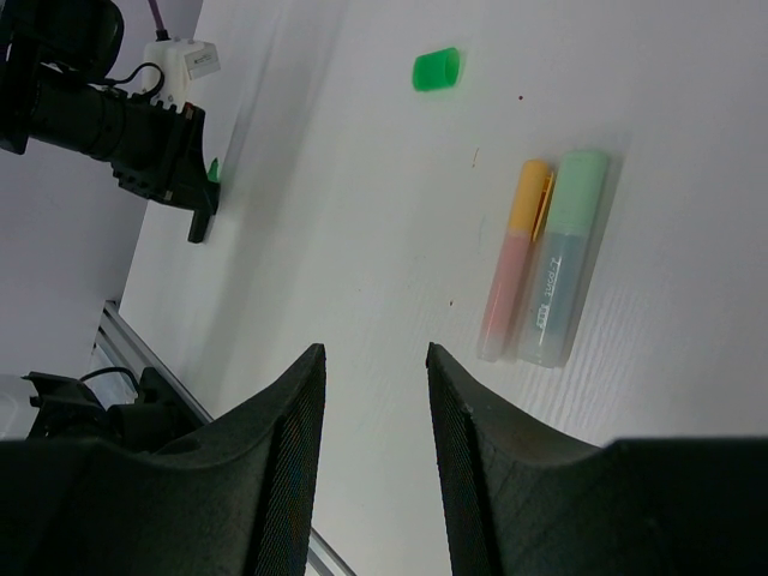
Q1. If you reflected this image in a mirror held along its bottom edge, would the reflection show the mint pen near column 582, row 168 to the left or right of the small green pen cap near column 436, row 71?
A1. right

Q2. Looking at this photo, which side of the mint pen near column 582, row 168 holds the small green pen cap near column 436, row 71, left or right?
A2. left

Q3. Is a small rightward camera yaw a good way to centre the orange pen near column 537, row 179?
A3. yes

